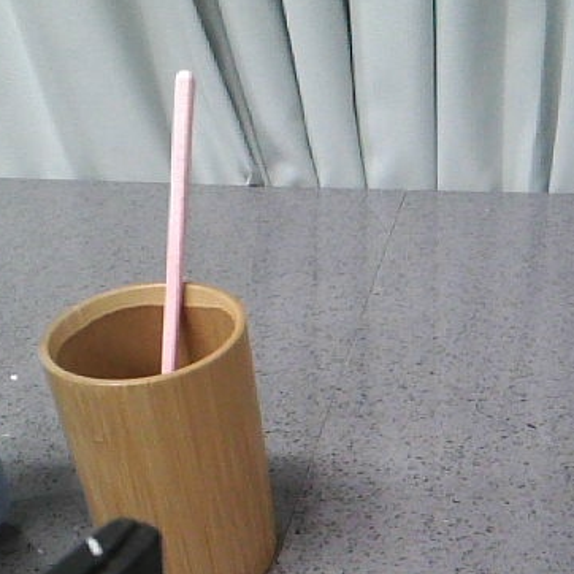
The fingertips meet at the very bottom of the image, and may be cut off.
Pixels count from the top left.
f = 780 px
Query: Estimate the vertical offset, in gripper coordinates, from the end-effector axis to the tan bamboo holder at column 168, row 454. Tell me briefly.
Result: It's 7 cm down in the gripper's frame.
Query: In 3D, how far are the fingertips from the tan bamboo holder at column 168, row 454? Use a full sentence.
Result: Distance from the claw tips to the tan bamboo holder at column 168, row 454 is estimated at 21 cm.
